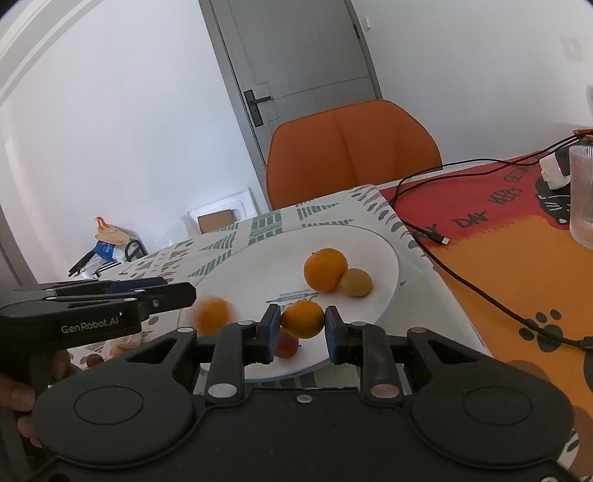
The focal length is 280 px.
1. What is the distance between the camera and the yellow fruit at pixel (355, 283)? Tell me briefly.
About 226 millimeters.
2. Is the orange at pixel (326, 266) small enough across to fit a 70 millimeters opening?
yes
3. the yellow fruit at pixel (355, 283), width
Tell me briefly.
Probably around 27 millimeters.
4. Which is closer: the red fruit at pixel (287, 349), the white plate at pixel (262, 275)? Tell me briefly.
It's the red fruit.
